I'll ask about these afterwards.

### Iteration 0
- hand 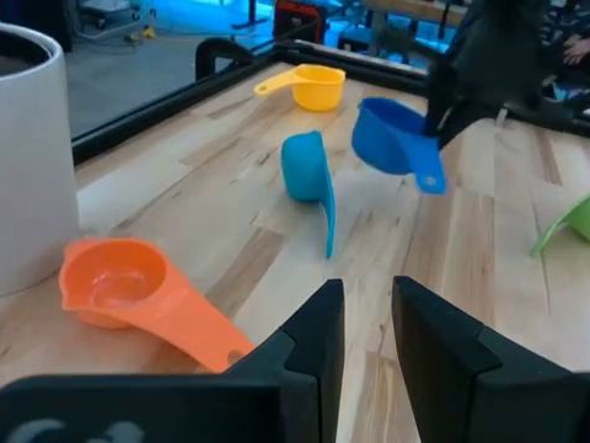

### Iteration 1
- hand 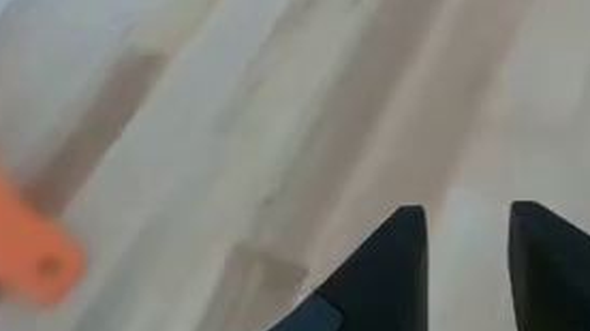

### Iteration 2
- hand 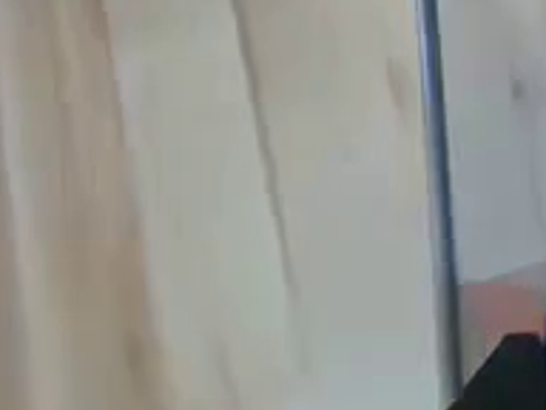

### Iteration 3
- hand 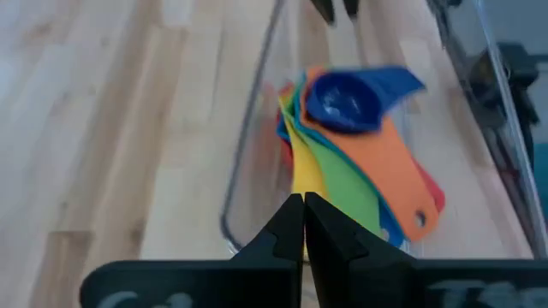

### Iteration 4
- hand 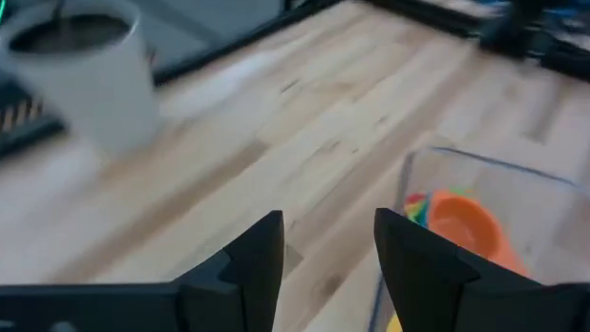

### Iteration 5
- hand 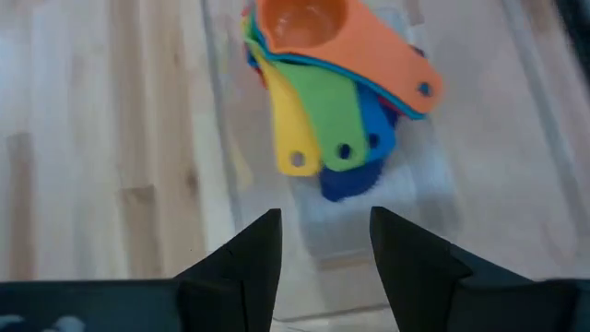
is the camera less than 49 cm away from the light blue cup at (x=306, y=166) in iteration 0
yes
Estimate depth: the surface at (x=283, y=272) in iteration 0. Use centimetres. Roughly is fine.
31 cm
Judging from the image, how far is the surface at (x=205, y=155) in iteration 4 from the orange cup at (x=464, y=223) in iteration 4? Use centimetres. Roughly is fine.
30 cm
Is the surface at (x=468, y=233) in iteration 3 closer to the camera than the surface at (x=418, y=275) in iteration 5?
no
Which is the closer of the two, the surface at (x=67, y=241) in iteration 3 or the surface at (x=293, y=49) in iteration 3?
the surface at (x=67, y=241) in iteration 3
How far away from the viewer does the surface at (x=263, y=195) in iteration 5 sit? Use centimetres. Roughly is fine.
26 cm
